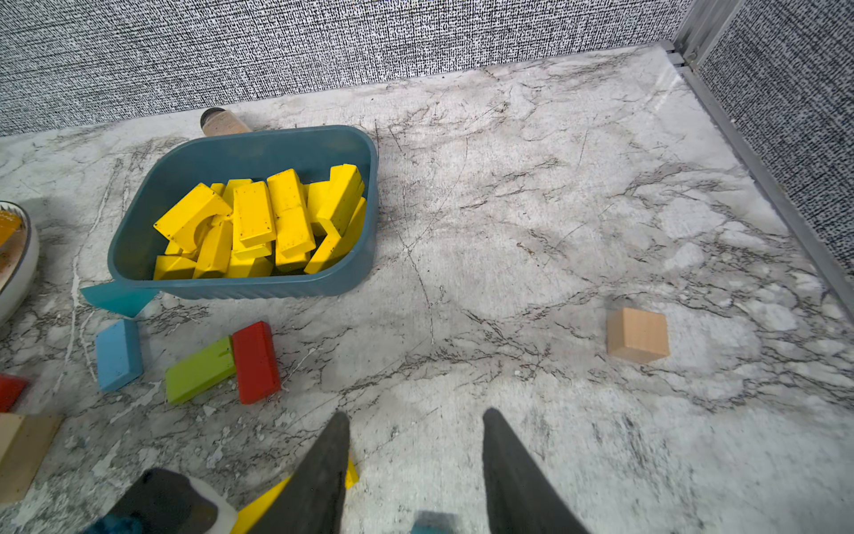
- How far forward along the tool axis does the pale wood cube sit relative to the gripper's fingertips? Write numbers in words.
- eleven centimetres
- The pale wood cube left of the gripper? (Y/N)
- N
- how far is the dark blue tray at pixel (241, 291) in front of gripper along the direction its pointing
Write numbers in words.
- sixteen centimetres
- how much do we shift the wrist sideways to center the fingers on the dark blue tray
Write numbers in words.
- left by sixteen centimetres
